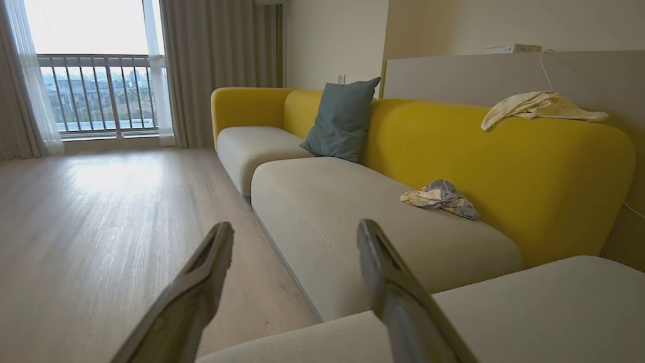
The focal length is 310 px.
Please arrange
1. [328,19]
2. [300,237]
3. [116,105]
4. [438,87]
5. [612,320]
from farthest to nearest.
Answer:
[116,105]
[328,19]
[438,87]
[300,237]
[612,320]

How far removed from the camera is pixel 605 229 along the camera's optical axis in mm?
900

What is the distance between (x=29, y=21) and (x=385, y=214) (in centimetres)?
353.4

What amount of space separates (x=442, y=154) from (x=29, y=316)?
1559mm

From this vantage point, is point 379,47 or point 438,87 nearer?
point 438,87

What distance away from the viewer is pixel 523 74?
118.7 cm

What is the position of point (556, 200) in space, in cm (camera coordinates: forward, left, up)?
(87.6, -61.6, -5.1)

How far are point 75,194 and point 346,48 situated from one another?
2.15 meters

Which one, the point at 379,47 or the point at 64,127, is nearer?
the point at 379,47

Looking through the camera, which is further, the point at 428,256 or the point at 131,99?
the point at 131,99

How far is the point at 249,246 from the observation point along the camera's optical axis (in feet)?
4.74

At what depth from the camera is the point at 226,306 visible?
3.511 ft

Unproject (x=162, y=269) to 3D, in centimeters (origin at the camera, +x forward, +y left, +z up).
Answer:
(123.5, 66.2, -36.8)

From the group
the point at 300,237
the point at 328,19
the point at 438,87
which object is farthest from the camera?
the point at 328,19

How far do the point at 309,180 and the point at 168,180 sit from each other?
58.18 inches

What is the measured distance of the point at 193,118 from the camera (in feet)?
10.57

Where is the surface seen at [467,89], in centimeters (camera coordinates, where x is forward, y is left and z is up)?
(138.3, -61.4, 38.9)

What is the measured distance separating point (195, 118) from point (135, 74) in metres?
0.74

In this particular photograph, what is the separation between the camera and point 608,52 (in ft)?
3.19

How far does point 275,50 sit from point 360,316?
3.33m

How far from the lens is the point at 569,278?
0.73 metres

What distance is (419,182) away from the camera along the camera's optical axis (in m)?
1.29

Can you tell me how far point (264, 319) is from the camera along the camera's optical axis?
1035mm
